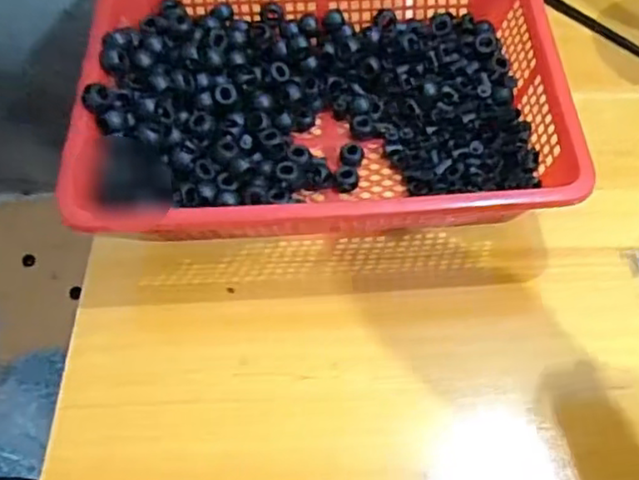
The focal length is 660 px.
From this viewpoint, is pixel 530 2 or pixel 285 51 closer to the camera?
pixel 530 2

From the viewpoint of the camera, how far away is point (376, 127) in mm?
473

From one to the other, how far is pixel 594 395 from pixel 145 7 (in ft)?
1.291

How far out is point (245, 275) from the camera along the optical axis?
0.431 metres

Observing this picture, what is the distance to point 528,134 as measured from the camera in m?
0.419

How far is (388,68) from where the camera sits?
1.583 ft

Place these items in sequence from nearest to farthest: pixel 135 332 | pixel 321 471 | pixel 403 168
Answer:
pixel 321 471
pixel 135 332
pixel 403 168

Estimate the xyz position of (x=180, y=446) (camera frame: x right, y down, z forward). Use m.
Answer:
(-0.076, 0.114, 0.373)

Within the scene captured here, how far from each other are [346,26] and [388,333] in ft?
0.784

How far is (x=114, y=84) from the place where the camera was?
0.434 meters

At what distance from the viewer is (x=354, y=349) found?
38.9 cm

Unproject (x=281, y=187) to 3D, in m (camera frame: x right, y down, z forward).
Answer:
(-0.025, -0.035, 0.448)

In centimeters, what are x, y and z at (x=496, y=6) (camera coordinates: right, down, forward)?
(13.0, -17.2, 48.0)

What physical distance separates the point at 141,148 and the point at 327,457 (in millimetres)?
217

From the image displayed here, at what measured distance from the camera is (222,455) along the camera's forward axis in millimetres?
368

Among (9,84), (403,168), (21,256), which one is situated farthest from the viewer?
(21,256)

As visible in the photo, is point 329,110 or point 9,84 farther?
point 9,84

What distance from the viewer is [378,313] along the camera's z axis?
40.1cm

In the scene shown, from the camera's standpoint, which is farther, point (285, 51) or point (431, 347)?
point (285, 51)

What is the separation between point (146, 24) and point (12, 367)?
1.583 ft

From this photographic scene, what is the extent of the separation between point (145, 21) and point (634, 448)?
0.417m

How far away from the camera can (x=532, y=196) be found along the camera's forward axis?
38.0 cm

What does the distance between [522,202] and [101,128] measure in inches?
9.95
